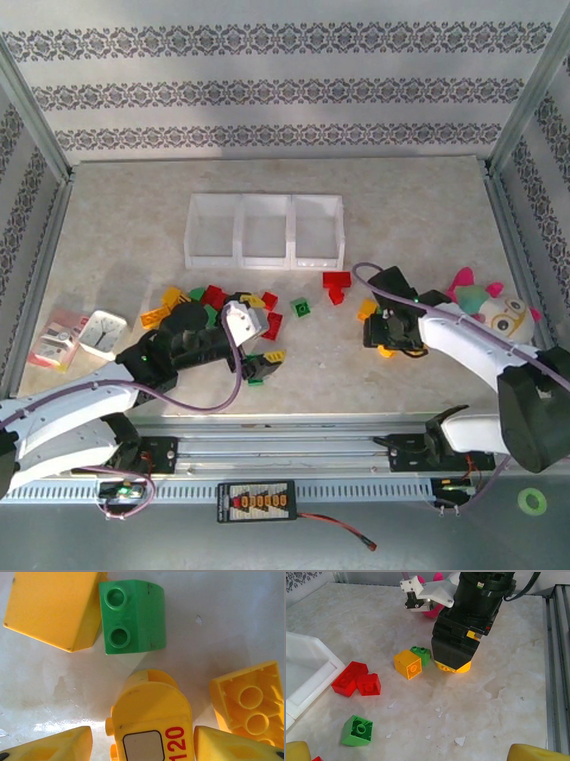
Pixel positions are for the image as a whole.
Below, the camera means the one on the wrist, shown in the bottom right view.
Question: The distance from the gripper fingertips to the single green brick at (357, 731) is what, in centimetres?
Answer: 18.7 cm

